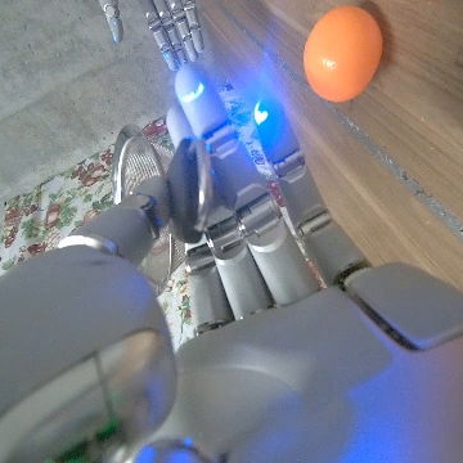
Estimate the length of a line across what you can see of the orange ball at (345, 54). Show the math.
Actual size ≈ 7.0 cm
Edge pixels: (304, 54), (381, 54)
Size in the image = 381 - 304 = 77 px
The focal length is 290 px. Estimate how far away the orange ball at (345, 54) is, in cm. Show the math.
Depth = focal length · actual size / size in the image = 290 · 7.0 / 77 = 26.4 cm
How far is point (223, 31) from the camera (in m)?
0.771
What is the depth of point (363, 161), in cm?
41.0
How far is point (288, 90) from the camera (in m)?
0.546
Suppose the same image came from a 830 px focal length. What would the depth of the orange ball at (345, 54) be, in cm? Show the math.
Depth = focal length · actual size / size in the image = 830 · 7.0 / 77 = 75.5 cm
